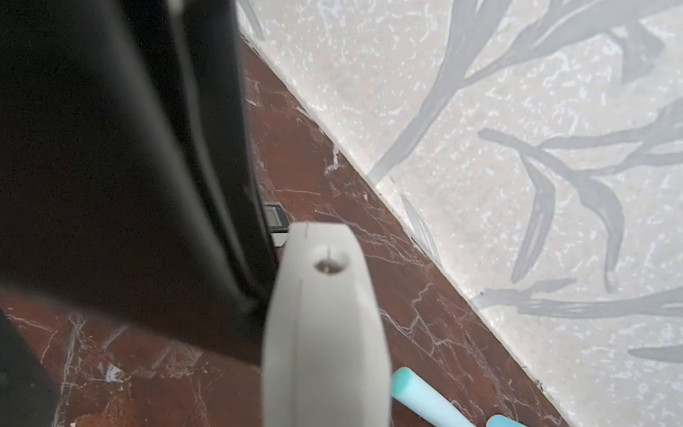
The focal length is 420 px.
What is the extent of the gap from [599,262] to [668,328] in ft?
0.29

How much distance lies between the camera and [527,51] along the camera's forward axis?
45.2cm

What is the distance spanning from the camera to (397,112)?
53.8 centimetres

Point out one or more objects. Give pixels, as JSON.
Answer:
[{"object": "remote control", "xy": [324, 395]}]

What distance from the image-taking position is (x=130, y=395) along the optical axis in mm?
237

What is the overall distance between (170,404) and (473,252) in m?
0.40

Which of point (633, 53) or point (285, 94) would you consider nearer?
point (633, 53)

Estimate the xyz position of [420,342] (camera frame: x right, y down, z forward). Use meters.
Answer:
(0.078, 0.122, 0.412)

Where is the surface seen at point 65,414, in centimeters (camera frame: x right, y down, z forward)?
(-15.2, 10.4, 21.4)

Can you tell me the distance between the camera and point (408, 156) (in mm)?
544

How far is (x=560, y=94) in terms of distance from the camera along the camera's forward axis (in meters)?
0.45

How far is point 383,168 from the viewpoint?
1.859 ft

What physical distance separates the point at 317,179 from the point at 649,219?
33.9 centimetres

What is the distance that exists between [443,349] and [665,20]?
33.9 centimetres

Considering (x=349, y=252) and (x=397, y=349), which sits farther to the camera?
(x=397, y=349)

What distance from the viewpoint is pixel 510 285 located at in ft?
1.69

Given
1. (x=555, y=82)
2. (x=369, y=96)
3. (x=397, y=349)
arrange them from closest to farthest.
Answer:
(x=397, y=349) → (x=555, y=82) → (x=369, y=96)

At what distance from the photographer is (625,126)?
0.42 m
